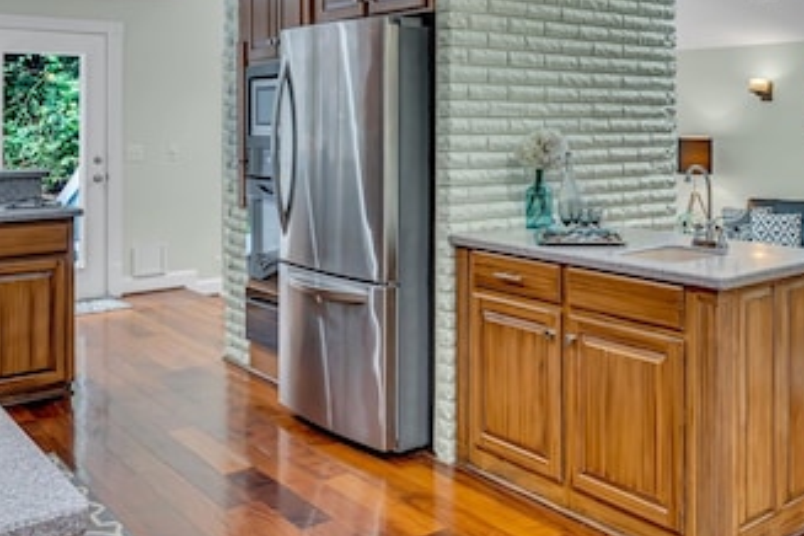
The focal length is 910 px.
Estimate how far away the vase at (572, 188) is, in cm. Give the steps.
Edges: (570, 149), (569, 226)
Actual size ≈ 30.1 cm
Apparent size = √((570 − 569)² + (226 − 149)²) = 77 px
Distance = focal length × actual size / apparent size = 910 × 30.1 / 77 = 355.7 cm
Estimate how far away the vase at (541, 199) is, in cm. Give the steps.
Edges: (537, 168), (540, 230)
Actual size ≈ 25.0 cm
Apparent size = √((540 − 537)² + (230 − 168)²) = 62 px
Distance = focal length × actual size / apparent size = 910 × 25.0 / 62 = 366.9 cm
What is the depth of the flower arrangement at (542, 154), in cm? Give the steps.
Edges: (514, 153), (569, 153)
Actual size ≈ 22.4 cm
Apparent size = 569 − 514 = 55 px
Distance = focal length × actual size / apparent size = 910 × 22.4 / 55 = 370.6 cm
